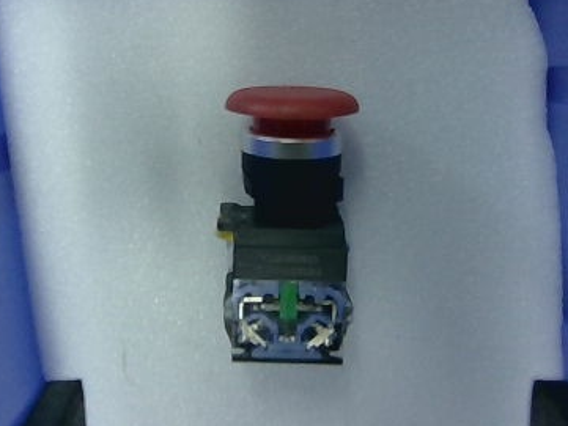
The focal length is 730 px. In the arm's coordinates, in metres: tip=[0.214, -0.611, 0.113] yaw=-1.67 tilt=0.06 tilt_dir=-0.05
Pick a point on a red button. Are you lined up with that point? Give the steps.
Red button: at (282, 110)
Where the gripper would land: (302, 324)
Offset right in the picture ≈ -0.005 m
Offset up in the picture ≈ 0.061 m
Picture right, in the arm's axes = (cos(yaw), sin(yaw)) = (cos(-1.67), sin(-1.67)) = (-0.099, -0.995)
Picture up, in the arm's axes = (-sin(yaw), cos(yaw)) = (0.995, -0.099)
Move = offset right × picture right + offset up × picture up = -0.005 × (-0.099, -0.995) + 0.061 × (0.995, -0.099) = (0.061, -0.001) m
Target = tip + move = (0.214, -0.611) + (0.061, -0.001) = (0.275, -0.612) m
Distance to move = √(0.061² + (-0.001)²) = 0.061 m
Lined up (within 0.02 m)? 0.061 ≥ 0.02, so no
